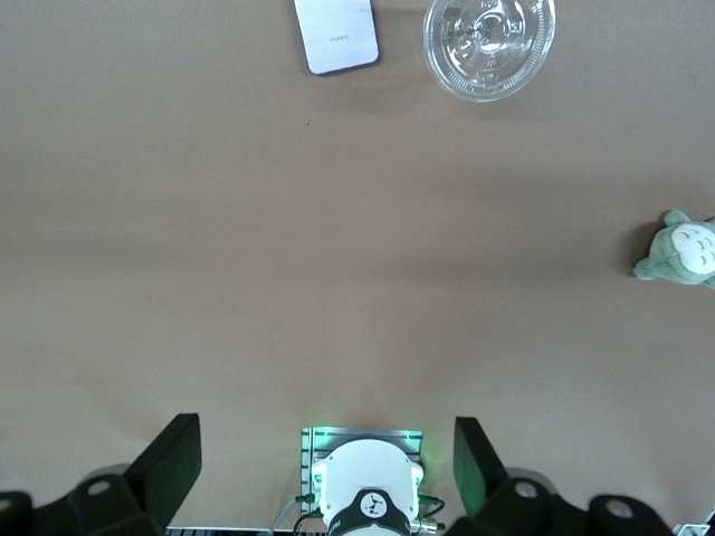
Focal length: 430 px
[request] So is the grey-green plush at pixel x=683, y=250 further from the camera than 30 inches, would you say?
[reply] No.
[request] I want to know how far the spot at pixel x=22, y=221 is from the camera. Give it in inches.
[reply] 21.0
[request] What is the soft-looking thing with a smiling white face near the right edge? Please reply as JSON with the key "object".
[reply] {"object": "plush toy"}
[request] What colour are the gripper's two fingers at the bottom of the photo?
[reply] The gripper's fingers are black.
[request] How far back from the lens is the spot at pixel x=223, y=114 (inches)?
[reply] 18.9
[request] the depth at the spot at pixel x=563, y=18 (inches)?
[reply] 17.5
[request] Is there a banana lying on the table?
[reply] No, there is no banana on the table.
